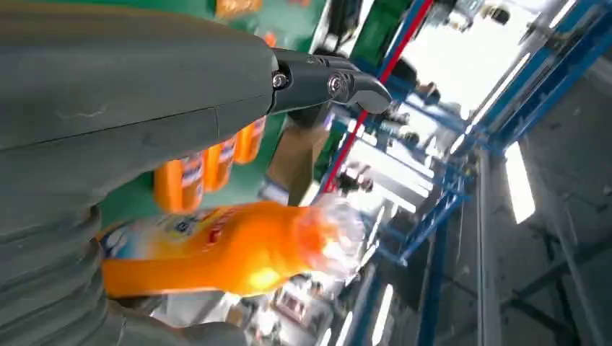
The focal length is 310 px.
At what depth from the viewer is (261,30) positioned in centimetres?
60.9

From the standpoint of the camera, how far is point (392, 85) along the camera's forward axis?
8.867 feet
